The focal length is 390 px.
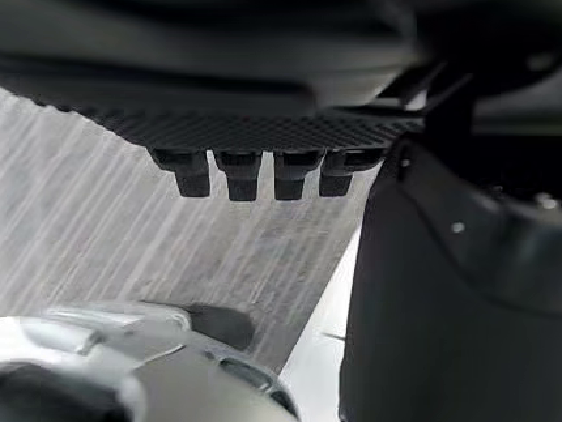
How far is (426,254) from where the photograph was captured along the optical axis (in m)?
0.05

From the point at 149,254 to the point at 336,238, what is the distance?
0.29 metres

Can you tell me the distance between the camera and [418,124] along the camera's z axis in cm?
6.3

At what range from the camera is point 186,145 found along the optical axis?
0.280 ft

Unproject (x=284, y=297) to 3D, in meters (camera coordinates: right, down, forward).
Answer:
(0.005, 0.135, 0.601)

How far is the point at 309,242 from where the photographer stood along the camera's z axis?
623 millimetres

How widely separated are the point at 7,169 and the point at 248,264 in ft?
1.23

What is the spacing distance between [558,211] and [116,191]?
1.980 feet

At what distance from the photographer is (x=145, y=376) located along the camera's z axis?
0.07 metres

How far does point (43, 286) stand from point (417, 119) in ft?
1.99

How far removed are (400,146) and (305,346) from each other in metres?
0.55

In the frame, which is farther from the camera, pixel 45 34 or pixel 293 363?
pixel 293 363

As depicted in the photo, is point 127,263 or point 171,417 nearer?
point 171,417

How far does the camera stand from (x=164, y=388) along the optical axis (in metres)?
0.07

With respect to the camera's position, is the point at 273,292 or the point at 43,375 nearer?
the point at 43,375

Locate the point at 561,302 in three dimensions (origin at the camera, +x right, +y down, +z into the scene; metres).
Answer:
(0.031, 0.010, 0.043)

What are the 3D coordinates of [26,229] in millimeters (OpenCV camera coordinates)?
(-364, 26, 546)

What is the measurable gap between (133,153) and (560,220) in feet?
2.01

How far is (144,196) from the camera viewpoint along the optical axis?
585mm

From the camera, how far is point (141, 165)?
0.59 meters

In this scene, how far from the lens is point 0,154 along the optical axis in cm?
55.7
